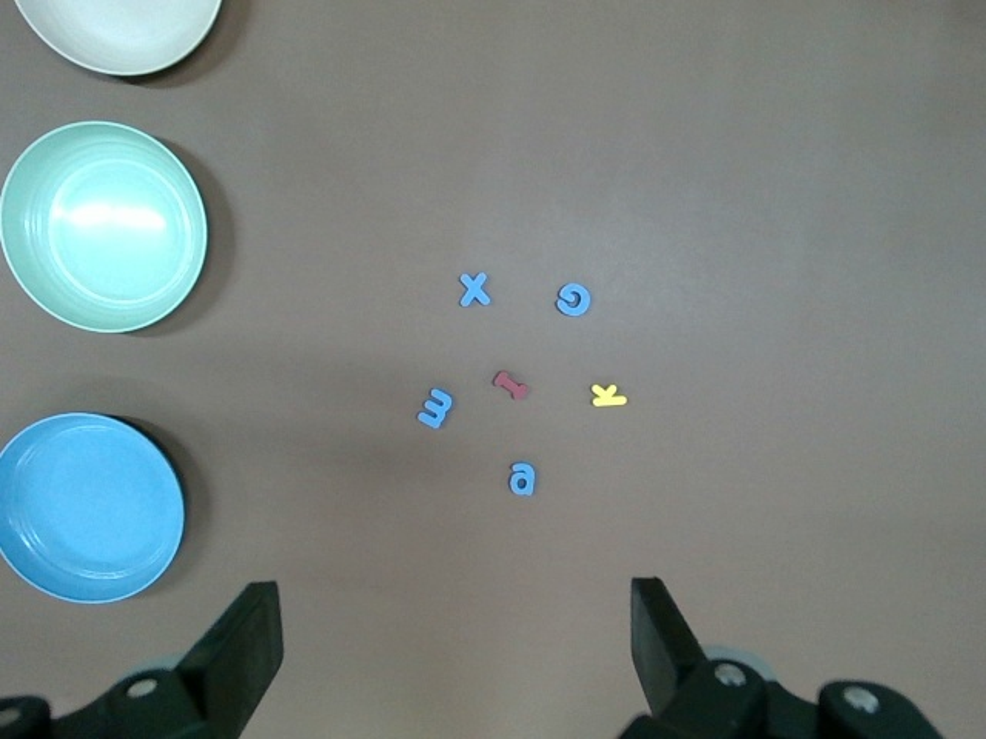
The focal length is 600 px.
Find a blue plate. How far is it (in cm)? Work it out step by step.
Position in the image: (90, 493)
Edge pixels: (91, 414), (91, 602)
Apparent size = 602 - 414 = 188 px
Real size ≈ 19.5 cm
Distance from the camera = focal length · real size / apparent size = 600 · 19.5 / 188 = 62.2 cm
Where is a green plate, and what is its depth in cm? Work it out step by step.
Position in the image: (103, 234)
Edge pixels: (103, 122), (103, 331)
Apparent size = 331 - 122 = 209 px
Real size ≈ 19.9 cm
Distance from the camera = focal length · real size / apparent size = 600 · 19.9 / 209 = 57.1 cm
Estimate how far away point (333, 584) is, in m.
0.626
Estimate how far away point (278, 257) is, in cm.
59.0
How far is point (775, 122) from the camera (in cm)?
57.1
